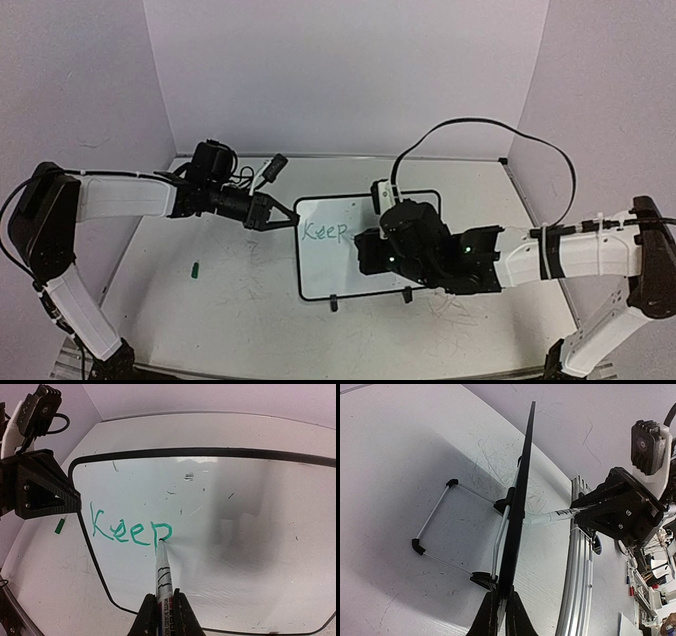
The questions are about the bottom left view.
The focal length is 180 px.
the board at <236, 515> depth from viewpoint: 12 cm
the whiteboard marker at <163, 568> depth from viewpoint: 11 cm
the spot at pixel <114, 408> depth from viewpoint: 65 cm
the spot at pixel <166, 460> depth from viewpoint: 12 cm
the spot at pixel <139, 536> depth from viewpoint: 16 cm
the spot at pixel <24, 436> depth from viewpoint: 13 cm
